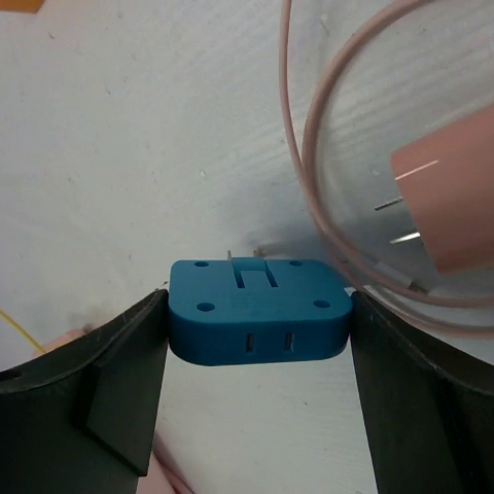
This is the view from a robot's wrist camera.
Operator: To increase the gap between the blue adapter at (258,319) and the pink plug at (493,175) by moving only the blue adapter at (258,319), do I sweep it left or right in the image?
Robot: left
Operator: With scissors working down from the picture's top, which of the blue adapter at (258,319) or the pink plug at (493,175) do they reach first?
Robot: the pink plug
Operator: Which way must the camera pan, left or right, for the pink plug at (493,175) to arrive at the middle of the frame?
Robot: right
